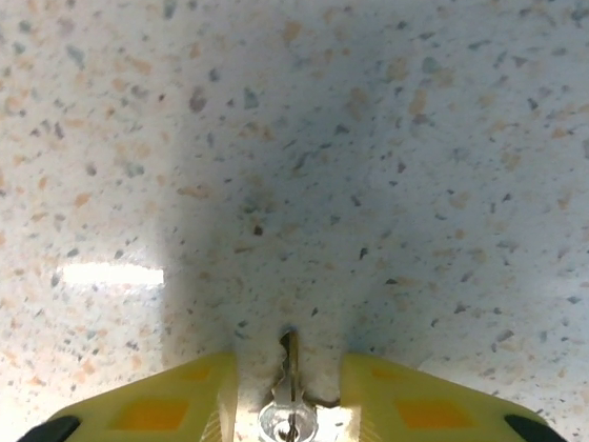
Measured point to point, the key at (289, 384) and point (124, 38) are 79 millimetres apart.
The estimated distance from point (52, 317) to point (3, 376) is 22 millimetres.
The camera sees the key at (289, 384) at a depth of 95 millimetres.
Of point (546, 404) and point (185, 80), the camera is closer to point (185, 80).
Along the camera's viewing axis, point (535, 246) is 85 millimetres out.
